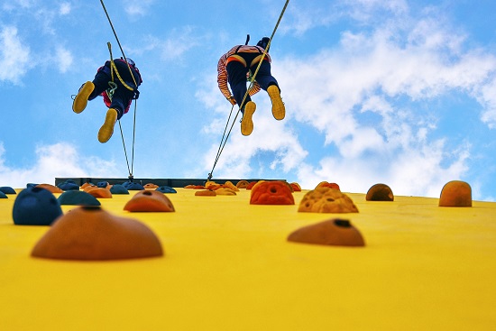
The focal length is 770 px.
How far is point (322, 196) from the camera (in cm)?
236.2
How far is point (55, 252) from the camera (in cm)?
131.8
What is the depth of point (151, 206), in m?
2.25
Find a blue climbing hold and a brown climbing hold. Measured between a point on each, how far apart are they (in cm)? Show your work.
Blue climbing hold: pixel (35, 207), depth ≈ 178.3 cm
Brown climbing hold: pixel (96, 237), depth ≈ 131.7 cm
Offset in the image plane ≈ 19.0 cm
Depth offset = 178.3 - 131.7 = 46.6 cm
Total distance = √(offset in the image plane² + depth offset²) = √(19.0² + 46.6²) = 50.3 cm
